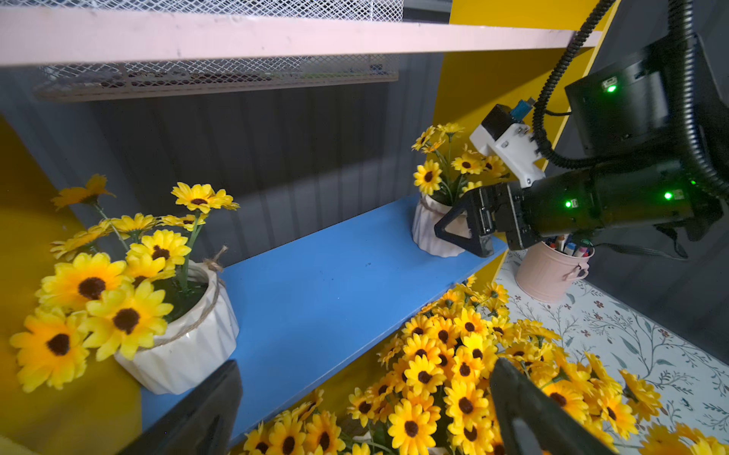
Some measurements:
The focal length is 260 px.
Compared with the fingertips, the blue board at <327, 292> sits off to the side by 1.9 inches to the left.
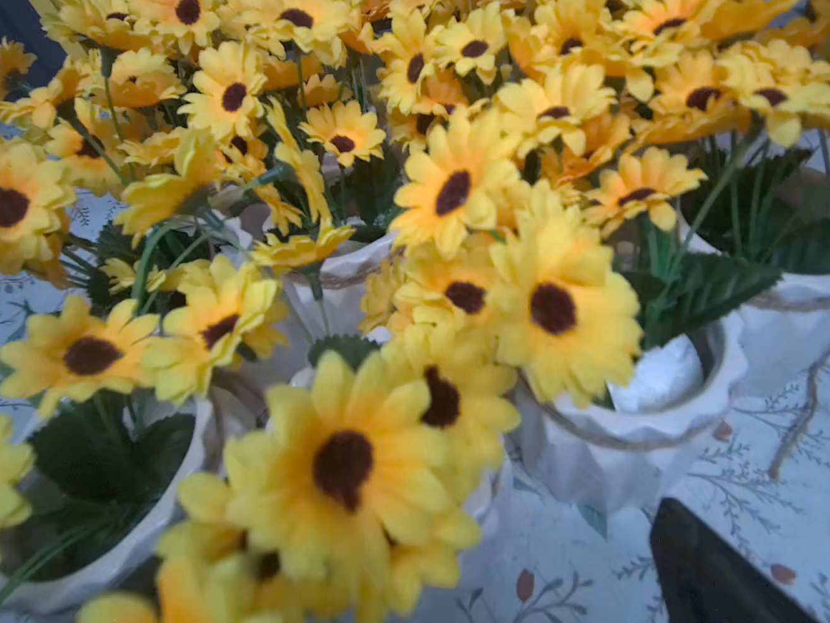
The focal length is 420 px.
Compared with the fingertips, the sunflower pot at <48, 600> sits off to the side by 4.8 inches to the left.
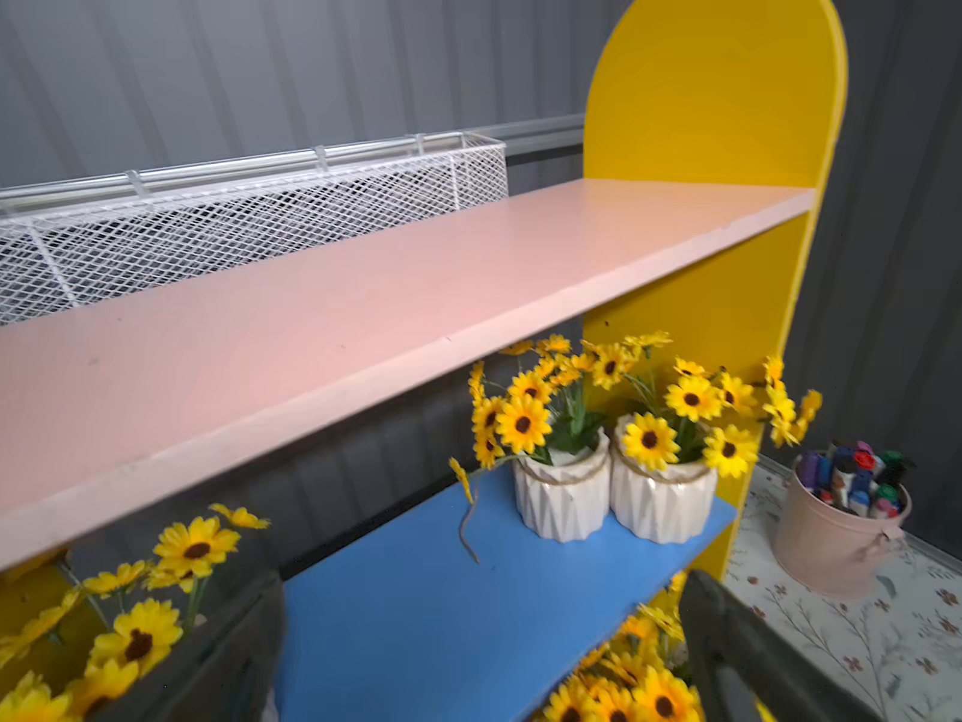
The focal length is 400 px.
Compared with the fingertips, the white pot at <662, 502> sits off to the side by 6.0 inches to the right.
